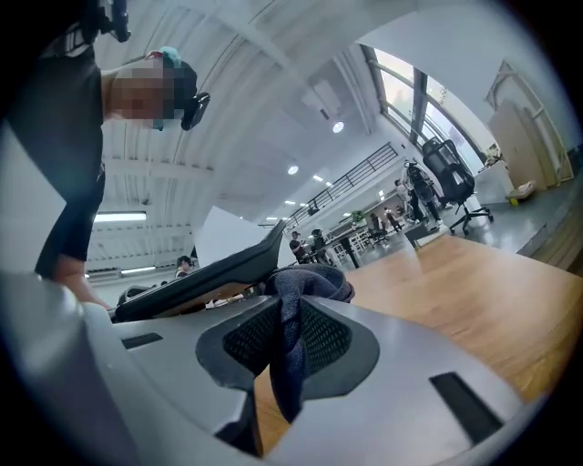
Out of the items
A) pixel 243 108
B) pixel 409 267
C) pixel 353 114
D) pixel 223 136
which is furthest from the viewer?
pixel 353 114

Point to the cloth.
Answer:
(310, 289)

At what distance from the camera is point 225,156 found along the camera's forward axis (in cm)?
178.7

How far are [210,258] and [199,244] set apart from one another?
1.438ft

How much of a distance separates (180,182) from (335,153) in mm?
6729

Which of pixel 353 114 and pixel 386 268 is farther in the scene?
pixel 353 114

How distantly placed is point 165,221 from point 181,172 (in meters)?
1.658

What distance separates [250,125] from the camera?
4.801 ft

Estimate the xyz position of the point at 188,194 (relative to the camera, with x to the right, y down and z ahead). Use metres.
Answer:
(-2.022, -0.697, 2.262)

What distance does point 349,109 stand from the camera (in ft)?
13.722

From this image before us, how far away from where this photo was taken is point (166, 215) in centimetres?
239.0

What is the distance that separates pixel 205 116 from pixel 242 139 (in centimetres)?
58.2

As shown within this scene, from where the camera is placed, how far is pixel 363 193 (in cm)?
578.9

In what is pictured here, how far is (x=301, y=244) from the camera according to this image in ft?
13.442

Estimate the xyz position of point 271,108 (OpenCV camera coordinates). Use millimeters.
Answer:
(-247, -1492, 1356)

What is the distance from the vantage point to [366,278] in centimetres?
55.0

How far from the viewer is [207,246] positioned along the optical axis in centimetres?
319.4

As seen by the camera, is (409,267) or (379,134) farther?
(379,134)
